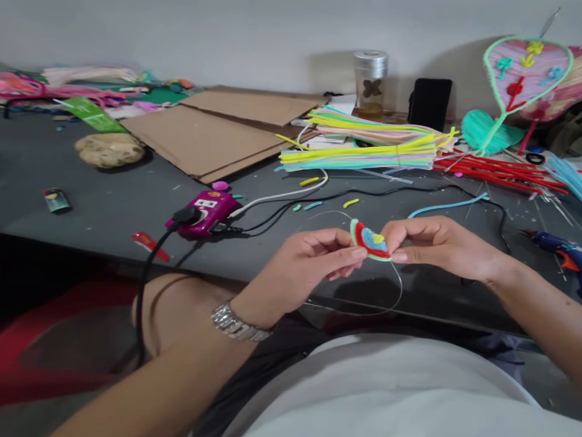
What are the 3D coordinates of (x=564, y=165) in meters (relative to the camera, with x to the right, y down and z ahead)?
(0.525, -0.135, 0.331)

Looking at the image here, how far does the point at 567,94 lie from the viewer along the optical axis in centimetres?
30.0

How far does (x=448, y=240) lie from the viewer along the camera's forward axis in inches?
7.95

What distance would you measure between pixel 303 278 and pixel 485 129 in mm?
551

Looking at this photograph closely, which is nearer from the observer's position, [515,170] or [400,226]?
[400,226]

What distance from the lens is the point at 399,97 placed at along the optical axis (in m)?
0.527

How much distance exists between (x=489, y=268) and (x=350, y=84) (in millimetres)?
649

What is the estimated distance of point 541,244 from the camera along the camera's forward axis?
28.1 centimetres

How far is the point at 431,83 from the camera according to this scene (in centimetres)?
42.0

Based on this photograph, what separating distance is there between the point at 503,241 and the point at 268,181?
445 mm

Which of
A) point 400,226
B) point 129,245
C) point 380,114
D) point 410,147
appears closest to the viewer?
point 400,226

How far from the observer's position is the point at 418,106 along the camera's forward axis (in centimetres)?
45.5

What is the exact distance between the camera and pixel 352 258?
23.1 cm

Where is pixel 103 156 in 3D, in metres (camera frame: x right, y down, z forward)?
(-0.335, -0.158, 0.587)

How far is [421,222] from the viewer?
8.49 inches

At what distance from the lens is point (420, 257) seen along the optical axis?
0.210 m

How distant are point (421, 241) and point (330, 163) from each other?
28.6 centimetres

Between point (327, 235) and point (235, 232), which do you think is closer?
point (327, 235)

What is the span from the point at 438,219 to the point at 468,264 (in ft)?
0.204

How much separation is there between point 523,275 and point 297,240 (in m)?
0.226

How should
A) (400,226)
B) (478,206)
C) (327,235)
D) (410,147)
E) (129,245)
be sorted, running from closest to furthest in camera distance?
(400,226), (327,235), (478,206), (410,147), (129,245)

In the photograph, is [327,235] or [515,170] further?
[515,170]

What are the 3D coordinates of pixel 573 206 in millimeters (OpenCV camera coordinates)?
(488, -23, 299)
